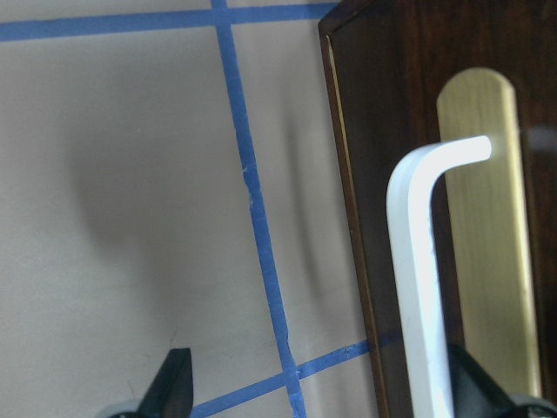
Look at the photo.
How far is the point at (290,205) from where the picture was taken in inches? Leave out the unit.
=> 11.3
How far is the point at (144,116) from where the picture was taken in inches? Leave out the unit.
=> 9.8
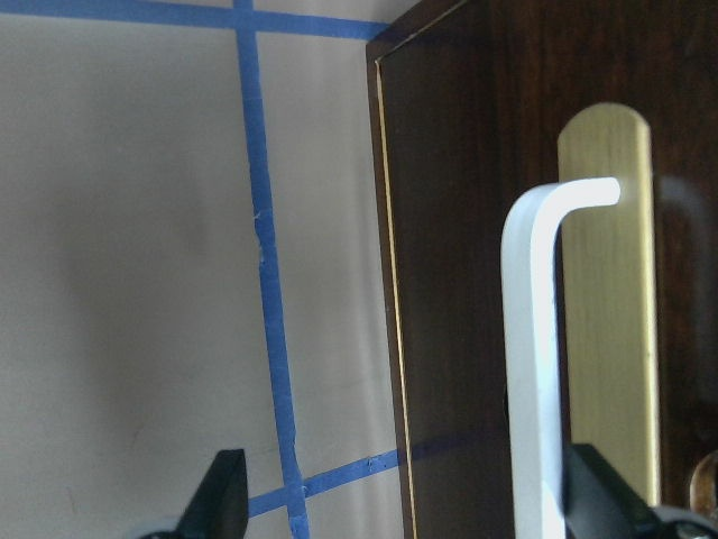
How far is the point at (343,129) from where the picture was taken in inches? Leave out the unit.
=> 11.3
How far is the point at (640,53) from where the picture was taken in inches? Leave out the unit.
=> 5.8
